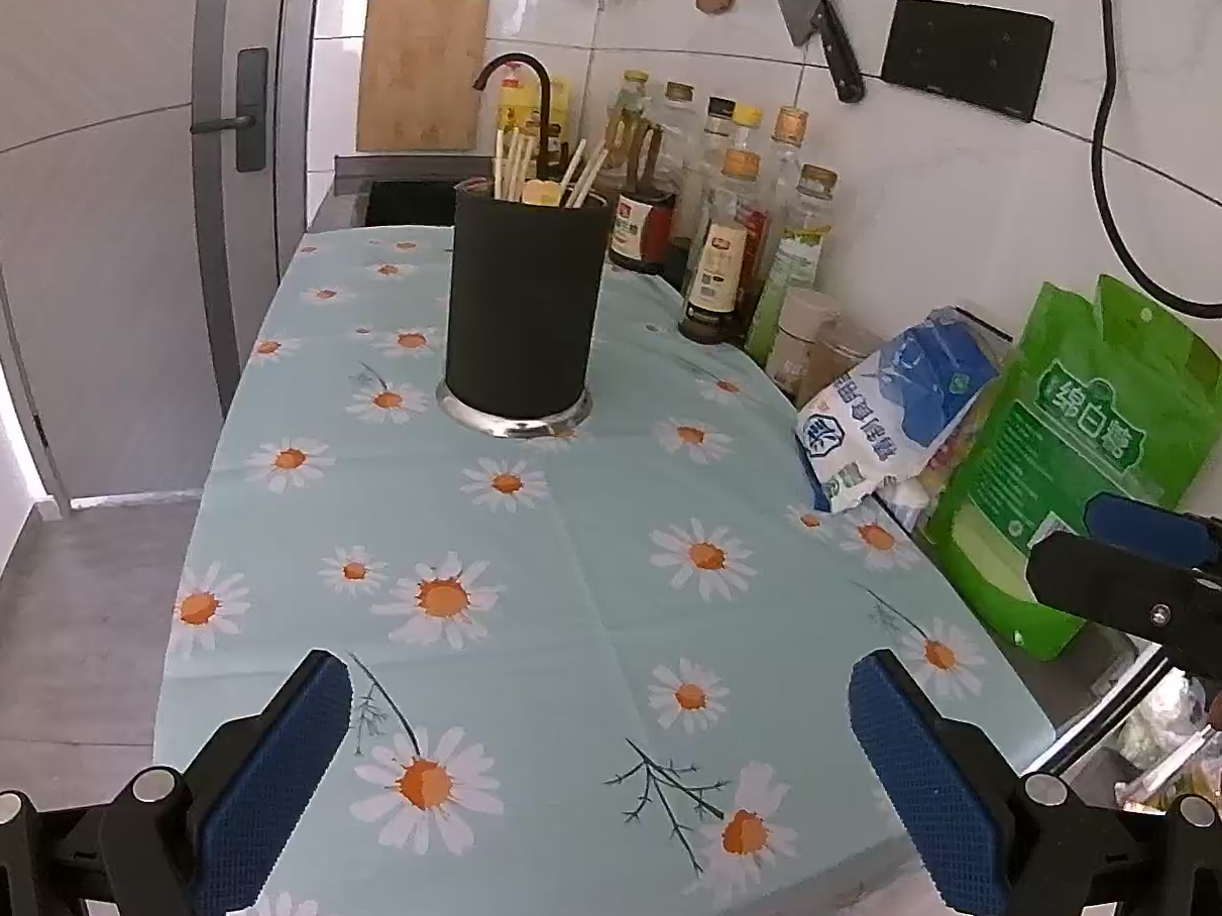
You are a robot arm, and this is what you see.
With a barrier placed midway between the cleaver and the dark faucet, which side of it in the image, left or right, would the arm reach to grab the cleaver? right
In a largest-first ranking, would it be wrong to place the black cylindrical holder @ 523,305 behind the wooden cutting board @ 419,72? no
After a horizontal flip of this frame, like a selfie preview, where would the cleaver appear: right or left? left
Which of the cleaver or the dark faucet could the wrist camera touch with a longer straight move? the dark faucet
